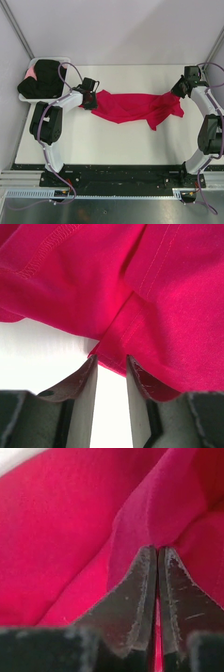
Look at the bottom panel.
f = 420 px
the red shirt seen at (29, 527) distance from viewpoint	34.5 centimeters
point (91, 612) camera range	9.1 centimeters
farther of point (37, 459) and point (177, 489)	point (37, 459)
point (142, 456) camera distance	27.4 centimeters
point (119, 588) z-depth	10.4 centimeters
estimated depth of point (58, 647)	3.5 centimeters
